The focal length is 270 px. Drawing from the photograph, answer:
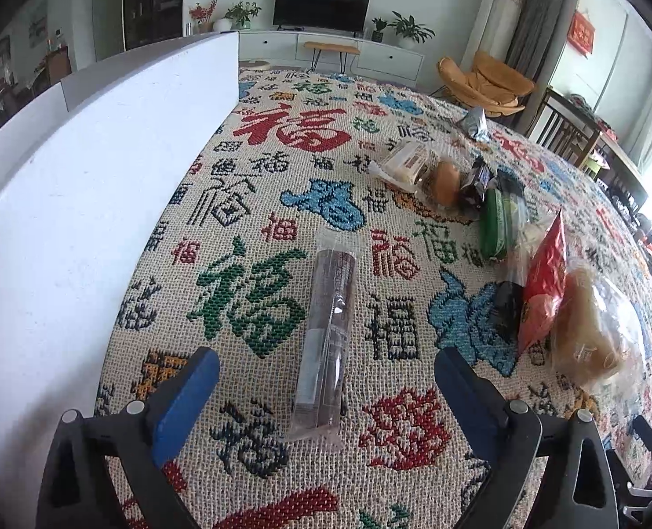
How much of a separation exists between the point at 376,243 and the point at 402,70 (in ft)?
8.859

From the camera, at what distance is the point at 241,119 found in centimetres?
26.0

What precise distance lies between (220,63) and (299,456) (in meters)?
0.312

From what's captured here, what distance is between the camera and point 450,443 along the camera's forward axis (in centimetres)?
10.5

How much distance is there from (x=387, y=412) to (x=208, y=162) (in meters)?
0.224

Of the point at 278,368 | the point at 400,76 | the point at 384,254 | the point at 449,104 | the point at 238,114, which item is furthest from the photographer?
the point at 400,76

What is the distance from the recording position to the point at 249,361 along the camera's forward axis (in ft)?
0.394

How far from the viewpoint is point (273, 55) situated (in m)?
1.963

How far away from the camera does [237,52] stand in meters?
0.228

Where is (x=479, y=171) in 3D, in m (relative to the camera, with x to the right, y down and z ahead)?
(0.148, -0.091, 0.220)

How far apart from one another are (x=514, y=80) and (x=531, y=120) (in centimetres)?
40.4

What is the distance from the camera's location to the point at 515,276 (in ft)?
0.534

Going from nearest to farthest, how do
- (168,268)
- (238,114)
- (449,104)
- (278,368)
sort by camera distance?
1. (278,368)
2. (168,268)
3. (238,114)
4. (449,104)

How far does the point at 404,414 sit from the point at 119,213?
0.592ft

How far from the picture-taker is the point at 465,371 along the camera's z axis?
0.081 metres

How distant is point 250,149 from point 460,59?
2884 millimetres

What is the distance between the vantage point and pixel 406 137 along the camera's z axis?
283mm

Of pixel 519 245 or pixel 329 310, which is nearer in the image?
pixel 329 310

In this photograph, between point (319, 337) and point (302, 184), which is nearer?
point (319, 337)

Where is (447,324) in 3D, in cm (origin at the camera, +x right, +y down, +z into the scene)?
(7.2, 3.5, 14.7)

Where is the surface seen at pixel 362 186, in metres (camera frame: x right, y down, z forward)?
(0.029, -0.062, 0.209)

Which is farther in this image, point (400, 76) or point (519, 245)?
point (400, 76)

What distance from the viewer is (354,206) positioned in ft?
0.639
